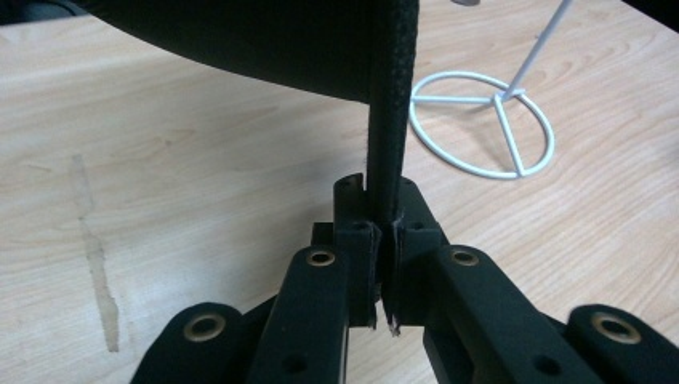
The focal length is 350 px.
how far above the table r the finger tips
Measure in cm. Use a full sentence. To bring its tips level with the table, the hand must descend 12.0 cm.
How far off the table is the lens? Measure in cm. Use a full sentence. The lens's height over the table is 21.1 cm.
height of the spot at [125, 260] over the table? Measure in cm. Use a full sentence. Measured up from the table, the spot at [125, 260] is at 0.0 cm.
